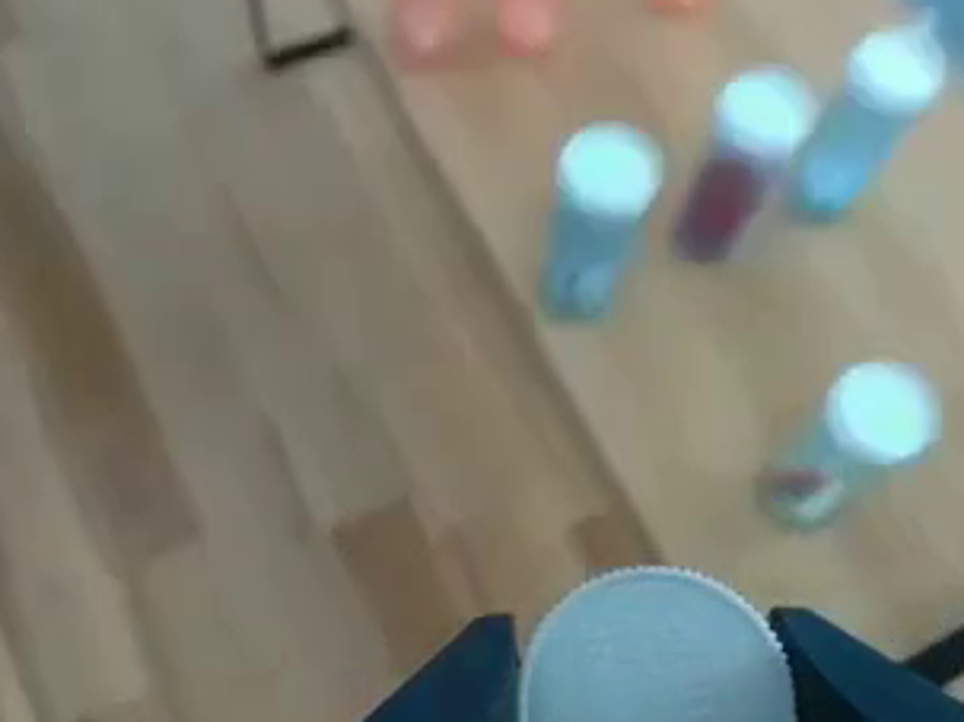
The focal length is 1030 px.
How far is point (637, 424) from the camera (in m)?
0.312
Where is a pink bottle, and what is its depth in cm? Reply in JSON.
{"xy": [539, 4], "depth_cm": 33.6}
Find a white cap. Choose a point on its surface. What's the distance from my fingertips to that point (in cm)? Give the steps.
Where the fingertips would meet: pixel (655, 652), depth ≈ 10.9 cm
White cap: pixel (886, 399), depth ≈ 25.5 cm
Forward = object depth - fingertip depth = 25.5 - 10.9 = 14.6 cm
Right of the fingertips ≈ 7.1 cm
Down from the fingertips ≈ -3.8 cm
Total distance = √(forward² + right² + down²) = √(14.6² + 7.1² + (-3.8)²) = 16.7 cm
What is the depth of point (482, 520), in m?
0.450
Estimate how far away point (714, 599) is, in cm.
9.7
